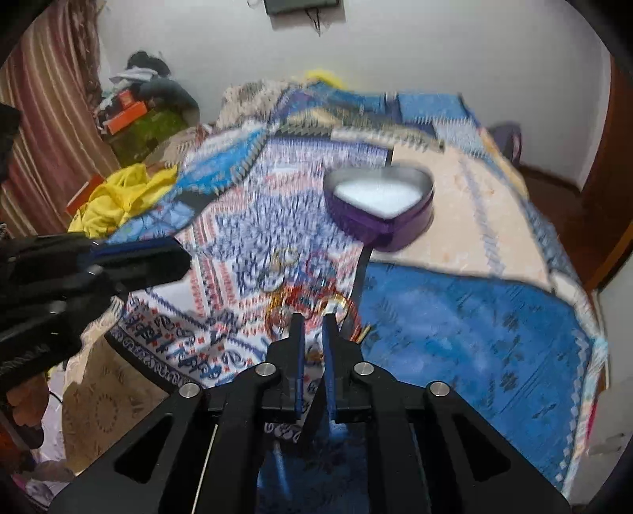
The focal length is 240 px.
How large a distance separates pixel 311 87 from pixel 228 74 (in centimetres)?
101.2

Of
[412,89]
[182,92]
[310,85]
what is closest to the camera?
[310,85]

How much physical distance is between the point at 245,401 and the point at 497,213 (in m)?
0.257

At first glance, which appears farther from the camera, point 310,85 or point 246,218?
point 310,85

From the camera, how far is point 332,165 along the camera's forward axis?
26.8 cm

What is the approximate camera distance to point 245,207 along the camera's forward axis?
24.6 centimetres

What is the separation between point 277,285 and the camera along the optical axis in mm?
174

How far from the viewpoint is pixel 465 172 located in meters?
0.241

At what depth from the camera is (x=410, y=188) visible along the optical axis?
206mm

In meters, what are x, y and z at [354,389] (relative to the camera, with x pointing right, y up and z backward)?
(0.015, -0.042, -0.071)

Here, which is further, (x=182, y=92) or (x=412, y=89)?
(x=182, y=92)

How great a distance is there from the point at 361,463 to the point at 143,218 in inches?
10.70

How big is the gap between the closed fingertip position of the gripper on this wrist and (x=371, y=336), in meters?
0.037

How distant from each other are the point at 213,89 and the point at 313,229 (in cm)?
168.3

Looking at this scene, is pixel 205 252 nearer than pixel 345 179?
Yes

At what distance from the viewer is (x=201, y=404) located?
0.061 metres

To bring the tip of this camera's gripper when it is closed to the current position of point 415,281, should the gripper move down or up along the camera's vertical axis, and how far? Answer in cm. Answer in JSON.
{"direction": "up", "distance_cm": 2.3}

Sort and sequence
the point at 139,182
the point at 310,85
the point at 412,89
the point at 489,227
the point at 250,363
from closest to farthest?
1. the point at 250,363
2. the point at 489,227
3. the point at 139,182
4. the point at 310,85
5. the point at 412,89

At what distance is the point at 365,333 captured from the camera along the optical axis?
138 mm

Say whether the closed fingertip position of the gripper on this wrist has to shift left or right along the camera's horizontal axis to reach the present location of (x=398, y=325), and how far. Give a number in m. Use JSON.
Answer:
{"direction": "right", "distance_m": 0.052}

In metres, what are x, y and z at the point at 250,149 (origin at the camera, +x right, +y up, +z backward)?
(-0.080, 0.156, -0.306)

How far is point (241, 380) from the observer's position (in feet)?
0.233

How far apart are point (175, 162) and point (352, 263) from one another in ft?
3.290

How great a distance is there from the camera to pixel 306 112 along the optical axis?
33.4 cm

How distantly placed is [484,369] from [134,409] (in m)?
0.205

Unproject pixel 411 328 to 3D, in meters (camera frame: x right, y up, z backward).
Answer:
(0.061, -0.039, -0.131)

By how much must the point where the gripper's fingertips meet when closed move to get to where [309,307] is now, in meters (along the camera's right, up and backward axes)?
(0.000, 0.007, -0.028)
